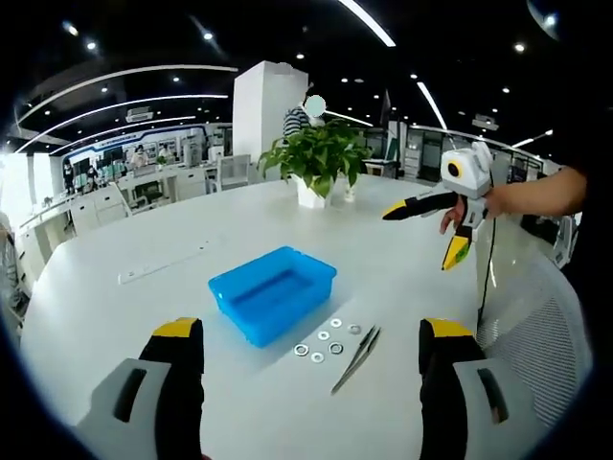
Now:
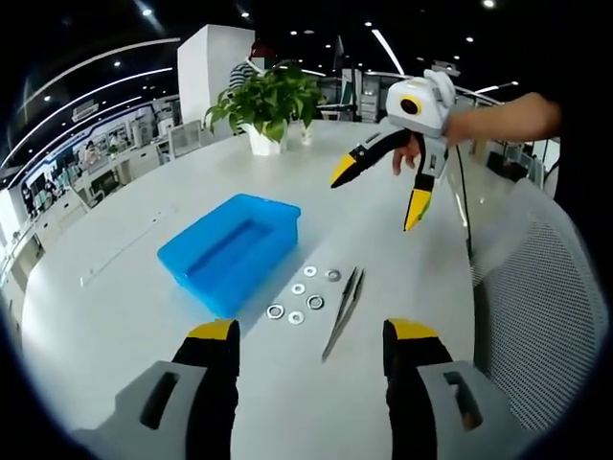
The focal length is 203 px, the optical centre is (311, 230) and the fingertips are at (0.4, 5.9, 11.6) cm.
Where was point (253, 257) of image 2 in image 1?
[291, 303]
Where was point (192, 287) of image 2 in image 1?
[234, 317]
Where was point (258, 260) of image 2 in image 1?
[294, 306]
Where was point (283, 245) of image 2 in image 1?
[317, 298]
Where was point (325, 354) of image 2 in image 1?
[334, 390]
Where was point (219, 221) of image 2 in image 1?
[265, 267]
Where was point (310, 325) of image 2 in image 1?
[328, 365]
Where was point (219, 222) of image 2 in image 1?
[265, 268]
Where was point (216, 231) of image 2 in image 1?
[261, 274]
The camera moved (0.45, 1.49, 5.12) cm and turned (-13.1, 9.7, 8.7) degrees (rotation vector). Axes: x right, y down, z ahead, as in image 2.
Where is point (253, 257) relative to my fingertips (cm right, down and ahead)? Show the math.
In image 1: (291, 303)
Lens distortion: too large to triangulate
Depth by eye ≈ 20.3 cm
Right of the camera ≈ -6.0 cm
Down from the camera ≈ 2.7 cm
Offset = (right, down, depth) - fingertips = (-6.0, 2.7, 20.3) - (0.4, 5.9, 11.6) = (-6.4, -3.2, 8.7) cm
Between the fingers? no
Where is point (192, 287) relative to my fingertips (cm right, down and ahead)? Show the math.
In image 1: (234, 317)
Lens distortion: too large to triangulate
Depth by eye ≈ 16.2 cm
Right of the camera ≈ -11.1 cm
Down from the camera ≈ 5.4 cm
Offset = (right, down, depth) - fingertips = (-11.1, 5.4, 16.2) - (0.4, 5.9, 11.6) = (-11.5, -0.5, 4.6) cm
Between the fingers? no
